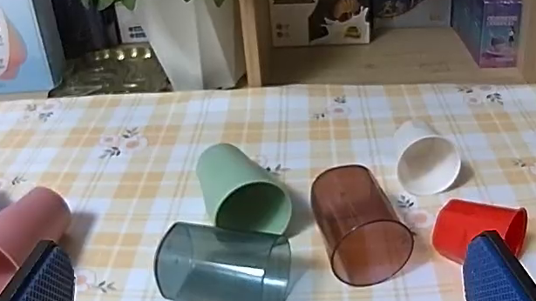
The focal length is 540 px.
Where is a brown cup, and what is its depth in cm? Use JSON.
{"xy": [367, 240], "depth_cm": 40.6}
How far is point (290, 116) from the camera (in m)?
0.677
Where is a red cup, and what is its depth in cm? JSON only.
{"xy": [464, 220], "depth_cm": 40.7}
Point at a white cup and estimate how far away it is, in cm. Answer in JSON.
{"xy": [430, 161], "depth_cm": 52.3}
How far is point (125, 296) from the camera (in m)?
0.429
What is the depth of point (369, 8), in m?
0.898
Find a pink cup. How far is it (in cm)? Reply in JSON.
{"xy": [9, 248], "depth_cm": 39.7}
